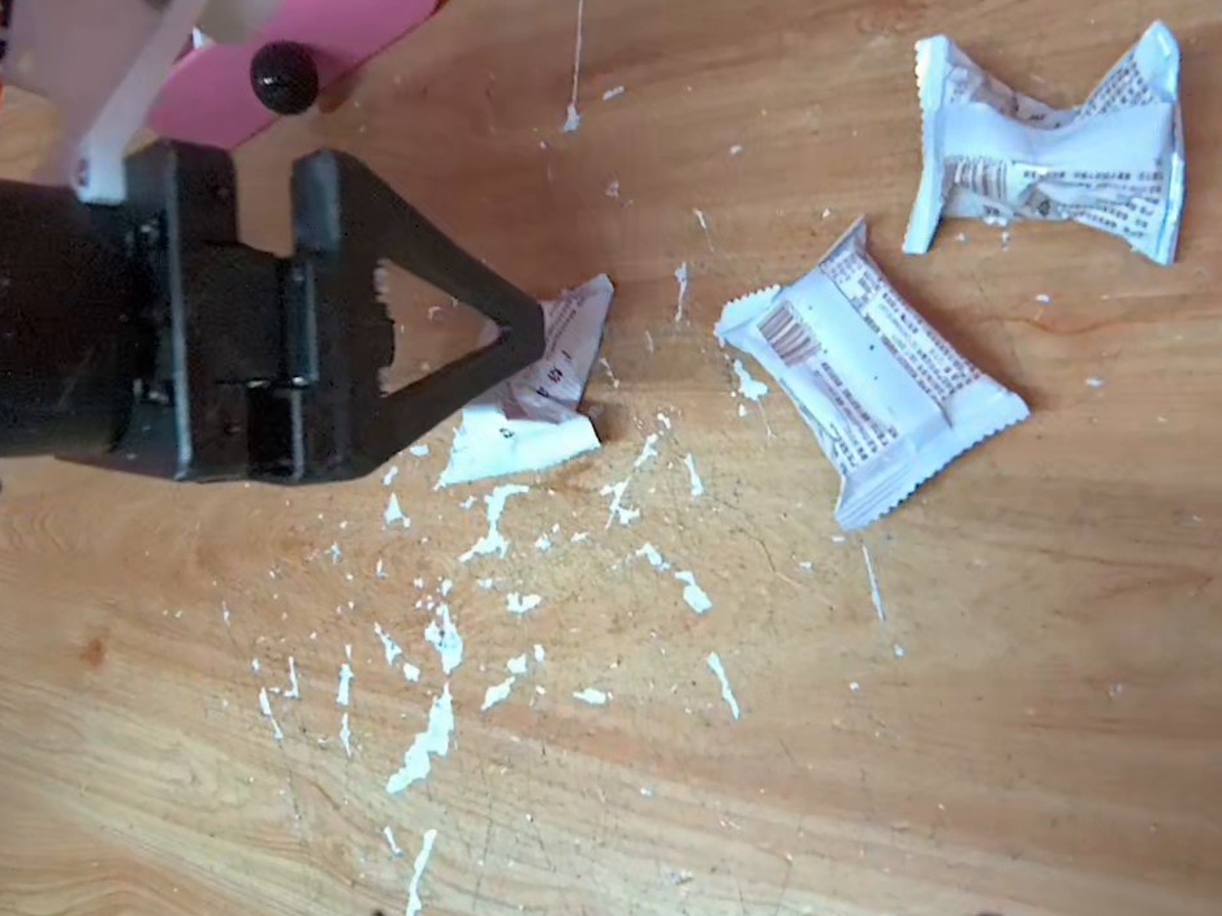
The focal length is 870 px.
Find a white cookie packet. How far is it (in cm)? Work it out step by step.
Location: (889, 397)
Edge pixels: (808, 273), (937, 470)
Span in pixels = sqrt((937 - 808)**2 + (470 - 273)**2) = 235 px
Actual span ~ 6.9 cm
Distance = focal length * actual span / span in pixels = 870 * 6.9 / 235 = 25.5 cm
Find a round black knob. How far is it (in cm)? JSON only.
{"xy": [281, 65], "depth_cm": 41.2}
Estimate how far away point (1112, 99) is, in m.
0.23
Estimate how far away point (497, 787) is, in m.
0.28
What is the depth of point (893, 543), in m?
0.24
